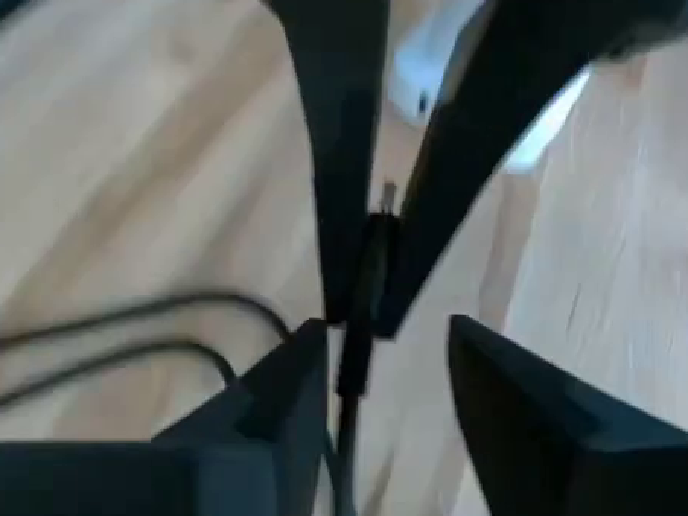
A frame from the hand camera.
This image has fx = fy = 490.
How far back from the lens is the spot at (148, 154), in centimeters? about 21.7 cm
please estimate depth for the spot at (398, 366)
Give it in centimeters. about 18.6 cm
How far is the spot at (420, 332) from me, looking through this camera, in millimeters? about 193 mm
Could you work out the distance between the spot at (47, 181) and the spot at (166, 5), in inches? about 4.9 in
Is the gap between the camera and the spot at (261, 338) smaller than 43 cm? yes
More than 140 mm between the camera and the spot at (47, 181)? yes
